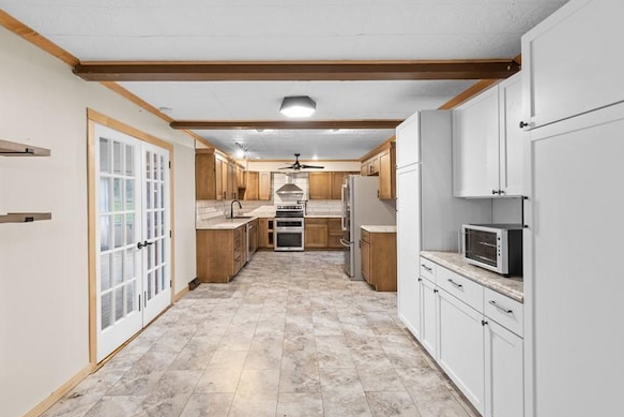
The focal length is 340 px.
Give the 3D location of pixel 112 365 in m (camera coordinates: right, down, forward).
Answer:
(-1.67, 1.31, 2.85)

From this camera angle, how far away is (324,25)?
6.66 ft

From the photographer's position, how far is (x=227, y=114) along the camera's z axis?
412 cm

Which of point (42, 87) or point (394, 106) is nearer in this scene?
point (42, 87)

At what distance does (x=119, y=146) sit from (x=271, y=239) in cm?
594

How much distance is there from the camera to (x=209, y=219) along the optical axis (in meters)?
6.43

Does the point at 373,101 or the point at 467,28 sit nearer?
the point at 467,28

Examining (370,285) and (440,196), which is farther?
(370,285)

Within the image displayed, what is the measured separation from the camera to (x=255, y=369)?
9.18 ft

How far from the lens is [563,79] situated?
4.80 feet

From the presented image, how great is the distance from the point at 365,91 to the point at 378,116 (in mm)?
1065

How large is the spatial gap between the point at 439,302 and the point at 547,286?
1236 mm

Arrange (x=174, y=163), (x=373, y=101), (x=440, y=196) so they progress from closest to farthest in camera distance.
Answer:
(x=440, y=196) → (x=373, y=101) → (x=174, y=163)

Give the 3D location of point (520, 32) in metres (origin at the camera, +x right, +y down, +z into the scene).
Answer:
(1.32, -1.11, 2.18)

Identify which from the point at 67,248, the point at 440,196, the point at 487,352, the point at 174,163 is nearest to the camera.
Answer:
the point at 487,352

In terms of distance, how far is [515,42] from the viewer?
2.32m

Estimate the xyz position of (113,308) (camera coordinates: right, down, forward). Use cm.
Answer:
(-180, 90, 307)

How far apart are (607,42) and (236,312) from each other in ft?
13.1

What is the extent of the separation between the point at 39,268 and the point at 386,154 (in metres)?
4.50

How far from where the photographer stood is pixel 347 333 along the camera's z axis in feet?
11.6

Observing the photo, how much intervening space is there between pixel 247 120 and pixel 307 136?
153 centimetres

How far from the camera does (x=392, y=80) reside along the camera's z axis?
119 inches

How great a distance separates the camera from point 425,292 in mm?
3021
